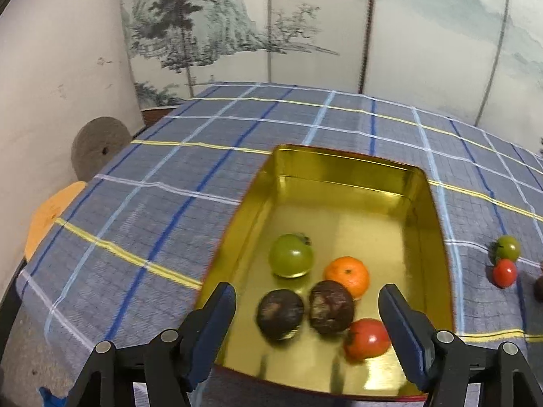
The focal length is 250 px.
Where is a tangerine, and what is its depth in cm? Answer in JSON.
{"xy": [346, 270], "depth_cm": 18.8}
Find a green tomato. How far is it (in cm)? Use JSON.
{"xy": [290, 252], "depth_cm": 19.6}
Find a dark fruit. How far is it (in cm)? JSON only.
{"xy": [330, 299], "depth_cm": 16.5}
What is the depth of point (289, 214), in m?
0.264
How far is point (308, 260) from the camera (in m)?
0.201
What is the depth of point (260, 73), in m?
1.037
